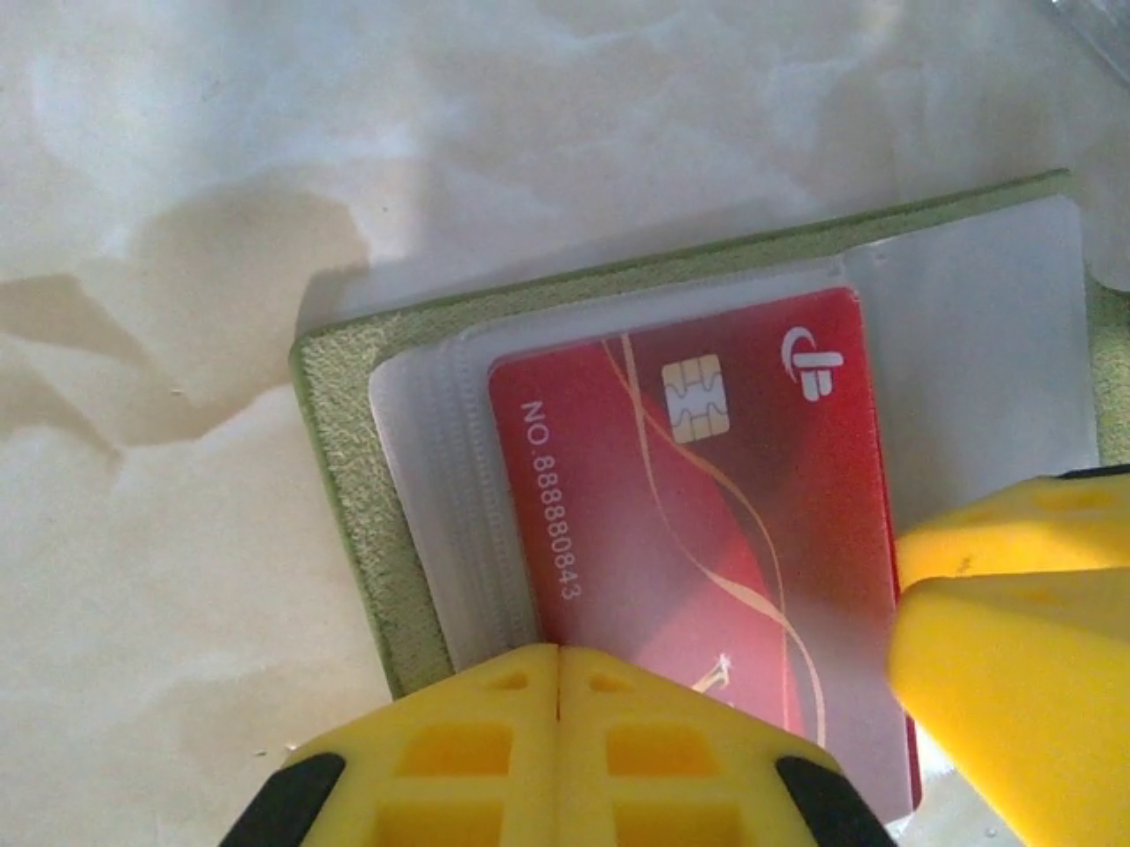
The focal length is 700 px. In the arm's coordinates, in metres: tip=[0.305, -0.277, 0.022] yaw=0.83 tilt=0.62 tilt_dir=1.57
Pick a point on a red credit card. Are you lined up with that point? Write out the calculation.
Red credit card: at (696, 463)
Where the gripper would land if it went straight down: (535, 664)
Error right in the image ≈ 0.016 m
Error up in the image ≈ 0.030 m
Image right, in the arm's axes = (cos(yaw), sin(yaw)) = (cos(0.83), sin(0.83)) = (0.675, 0.738)
Image up, in the arm's axes = (-sin(yaw), cos(yaw)) = (-0.738, 0.675)
Move = error right × image right + error up × image up = 0.016 × (0.675, 0.738) + 0.030 × (-0.738, 0.675) = (-0.011, 0.032) m
Target = tip + move = (0.305, -0.277) + (-0.011, 0.032) = (0.294, -0.245) m
Distance to move = √((-0.011)² + 0.032²) = 0.034 m
Lined up (within 0.02 m)? 0.034 ≥ 0.02, so no
